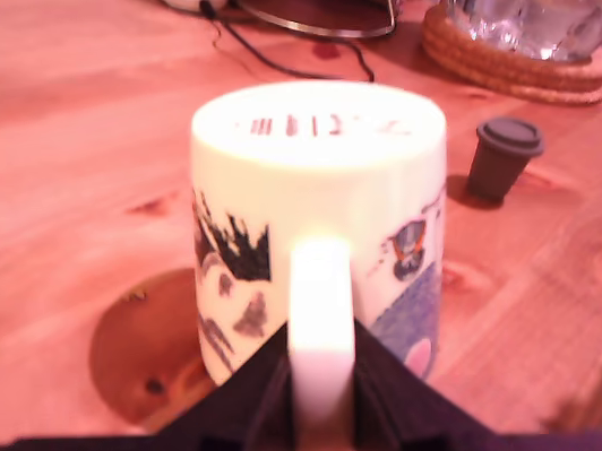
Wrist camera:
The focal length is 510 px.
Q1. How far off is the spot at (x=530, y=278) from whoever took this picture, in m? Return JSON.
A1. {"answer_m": 0.240}

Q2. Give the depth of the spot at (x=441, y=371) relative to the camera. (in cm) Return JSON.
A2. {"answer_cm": 18.5}

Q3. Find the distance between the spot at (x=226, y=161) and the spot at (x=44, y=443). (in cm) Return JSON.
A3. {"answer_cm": 7.0}

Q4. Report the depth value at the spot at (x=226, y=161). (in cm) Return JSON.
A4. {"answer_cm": 11.6}

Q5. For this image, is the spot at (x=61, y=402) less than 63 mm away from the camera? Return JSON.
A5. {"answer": false}

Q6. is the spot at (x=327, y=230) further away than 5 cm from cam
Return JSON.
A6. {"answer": true}

